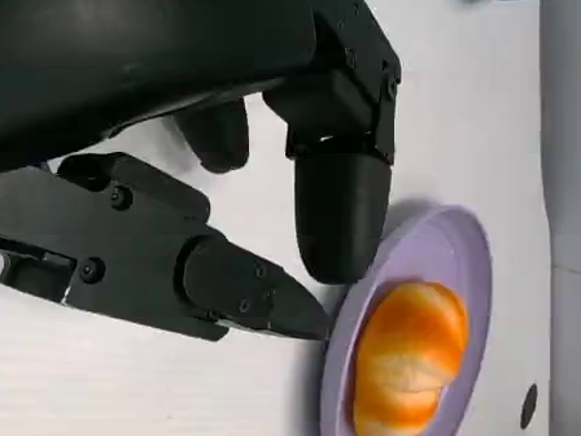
<question>How far away from the viewer does the plate located at <446, 252> sit (centimetres)? No need to be exact. Answer in JSON.</question>
<answer>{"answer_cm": 36}</answer>
<question>How far away from the viewer does the point at <148, 348> sit (centimetres)? No need to be exact. Answer in JSON.</question>
<answer>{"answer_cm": 20}</answer>
<question>How far away from the viewer does the point at <479, 322> sit (centimetres)? No need to be exact. Answer in JSON.</question>
<answer>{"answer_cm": 39}</answer>
